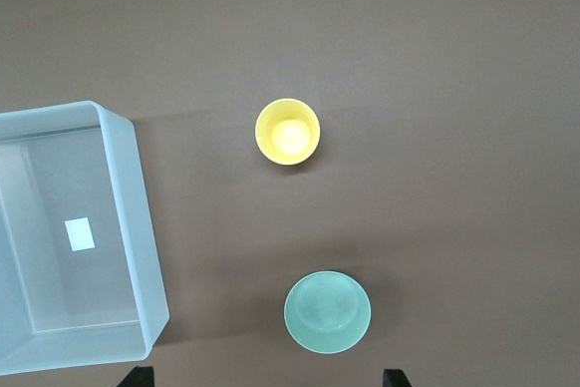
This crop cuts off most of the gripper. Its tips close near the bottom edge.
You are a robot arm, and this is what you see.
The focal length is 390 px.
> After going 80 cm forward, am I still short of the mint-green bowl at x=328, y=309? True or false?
False.
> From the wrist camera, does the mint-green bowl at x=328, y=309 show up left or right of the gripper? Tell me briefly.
Right!
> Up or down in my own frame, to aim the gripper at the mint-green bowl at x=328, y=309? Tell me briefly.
Go down.
